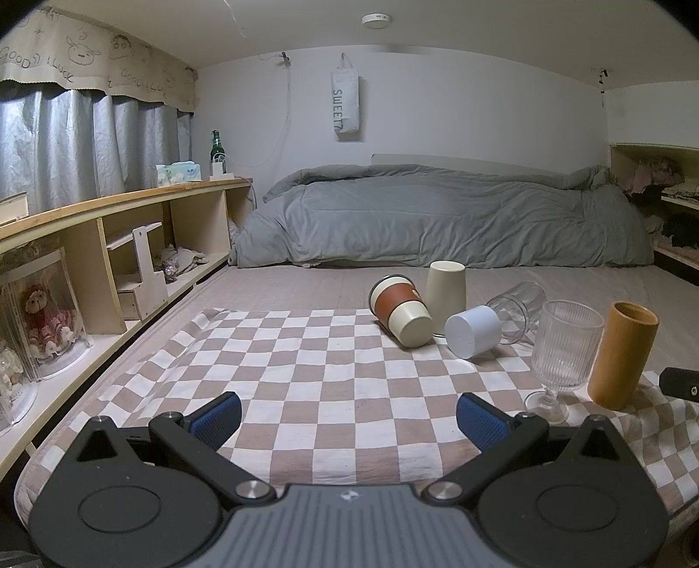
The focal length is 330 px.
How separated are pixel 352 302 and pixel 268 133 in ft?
3.332

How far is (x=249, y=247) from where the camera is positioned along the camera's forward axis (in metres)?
1.066

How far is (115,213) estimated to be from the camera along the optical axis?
0.760 meters

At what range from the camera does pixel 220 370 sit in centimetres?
41.9

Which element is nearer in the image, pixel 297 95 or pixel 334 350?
pixel 334 350

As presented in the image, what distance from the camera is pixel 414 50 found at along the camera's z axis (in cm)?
111.7

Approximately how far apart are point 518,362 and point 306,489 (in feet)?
1.401

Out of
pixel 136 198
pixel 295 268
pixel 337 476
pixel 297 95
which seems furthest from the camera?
pixel 297 95

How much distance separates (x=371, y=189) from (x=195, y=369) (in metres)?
1.020

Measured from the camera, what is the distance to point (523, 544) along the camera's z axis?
0.131ft

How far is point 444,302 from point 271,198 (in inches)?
41.32

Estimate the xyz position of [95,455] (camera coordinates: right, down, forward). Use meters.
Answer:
(-0.075, 0.040, 0.068)

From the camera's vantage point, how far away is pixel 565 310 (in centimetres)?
29.6

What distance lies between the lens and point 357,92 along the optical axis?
114.1 centimetres

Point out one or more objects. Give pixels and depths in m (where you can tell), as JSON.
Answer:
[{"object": "light blue cup", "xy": [473, 331], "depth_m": 0.399}, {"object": "bamboo cup", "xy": [623, 354], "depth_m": 0.271}, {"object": "brown sleeve", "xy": [397, 294], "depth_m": 0.480}, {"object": "ribbed stemmed glass", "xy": [566, 354]}, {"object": "clear glass tumbler", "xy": [517, 310]}, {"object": "checkered cloth", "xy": [306, 375], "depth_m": 0.411}]

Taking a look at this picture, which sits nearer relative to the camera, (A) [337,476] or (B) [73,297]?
(A) [337,476]

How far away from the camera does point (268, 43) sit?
1018 millimetres

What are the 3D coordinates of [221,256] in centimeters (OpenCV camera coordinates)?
(-46.3, -22.7, 111.2)
